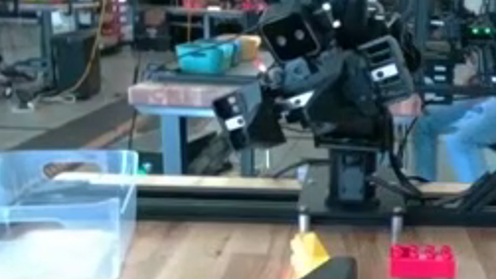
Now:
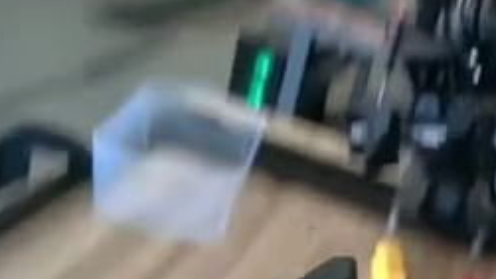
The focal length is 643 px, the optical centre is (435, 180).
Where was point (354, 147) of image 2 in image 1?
[236, 143]
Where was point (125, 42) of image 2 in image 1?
out of view
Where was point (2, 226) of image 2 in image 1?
out of view
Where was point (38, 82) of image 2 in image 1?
out of view
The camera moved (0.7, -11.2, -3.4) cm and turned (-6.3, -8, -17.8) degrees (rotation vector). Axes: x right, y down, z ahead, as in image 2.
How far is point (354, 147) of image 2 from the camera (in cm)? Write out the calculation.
Same point in image 1: (236, 143)
Lens distortion: small
Without the rotation = (236, 143) rotated by (6.3, 8, 17.8) degrees = (358, 30)
Shift in y = 30 - 147 = -117 px
Pixels from centre = 30 - 180 = -150 px
Depth = (focal length · move down - pixels from centre · move ahead) / shift = (643 · (-11.2) - (-150) · (-3.4)) / (-117) = (-7201.6 - 510) / (-117) = -7711.6 / (-117) = 65.9 cm
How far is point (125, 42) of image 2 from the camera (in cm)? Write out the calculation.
Same point in image 1: out of view, so can't triangulate
Estimated depth ≈ 341.4 cm
